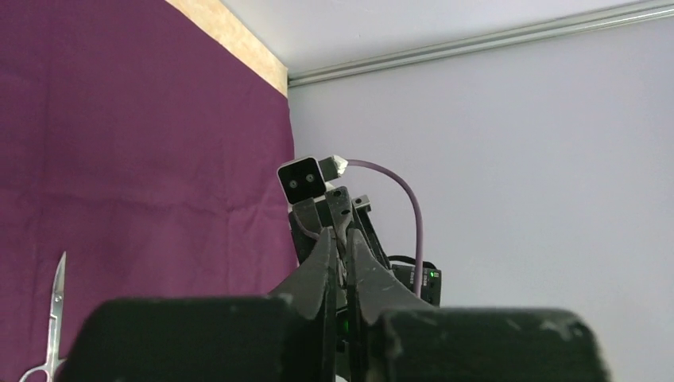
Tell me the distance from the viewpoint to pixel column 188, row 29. Approx. 564 millimetres.
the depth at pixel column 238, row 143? Approx. 669 millimetres.
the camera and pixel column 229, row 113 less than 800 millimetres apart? Yep.
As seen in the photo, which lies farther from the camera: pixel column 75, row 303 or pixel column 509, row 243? Pixel column 509, row 243.
